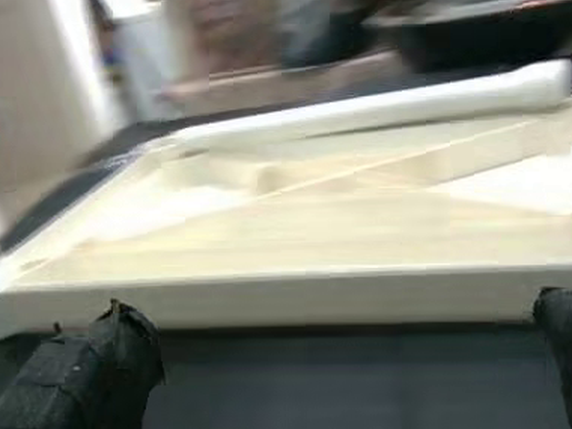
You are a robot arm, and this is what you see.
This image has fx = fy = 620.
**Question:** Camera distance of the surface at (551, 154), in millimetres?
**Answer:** 504

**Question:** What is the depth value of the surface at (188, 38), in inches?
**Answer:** 48.7

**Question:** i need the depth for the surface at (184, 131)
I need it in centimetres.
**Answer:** 65.7

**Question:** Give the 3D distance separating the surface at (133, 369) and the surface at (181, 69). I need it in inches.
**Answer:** 48.4

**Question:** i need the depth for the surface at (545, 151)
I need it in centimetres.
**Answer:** 51.3

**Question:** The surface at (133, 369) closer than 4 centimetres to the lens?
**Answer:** Nope

